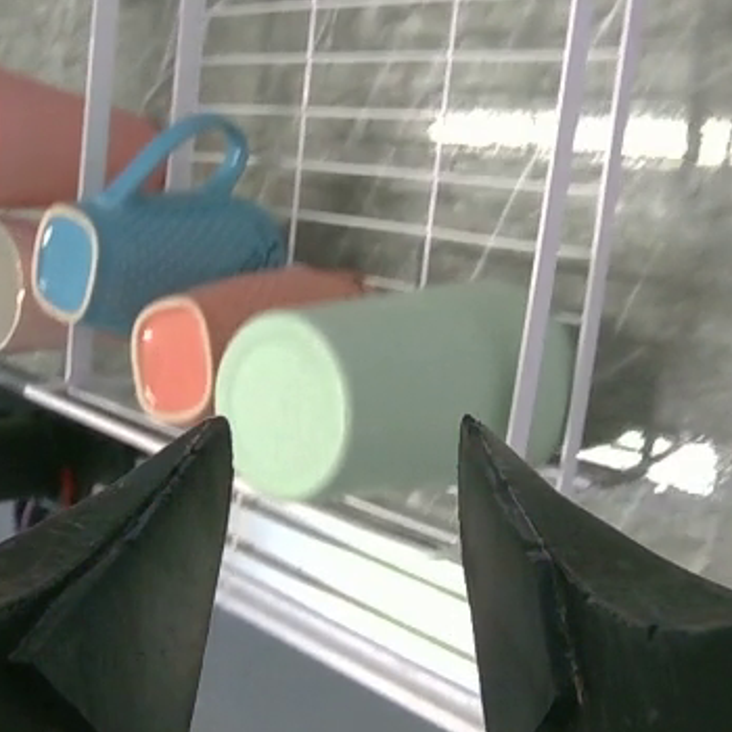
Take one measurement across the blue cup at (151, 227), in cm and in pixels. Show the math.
Physical span ≈ 10.7 cm
Edge pixels: (33, 280), (230, 193)
Span in pixels = √((230 − 33)² + (280 − 193)²) = 215 px
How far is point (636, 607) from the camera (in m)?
0.068
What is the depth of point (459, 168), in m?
0.416
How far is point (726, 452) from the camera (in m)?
0.344
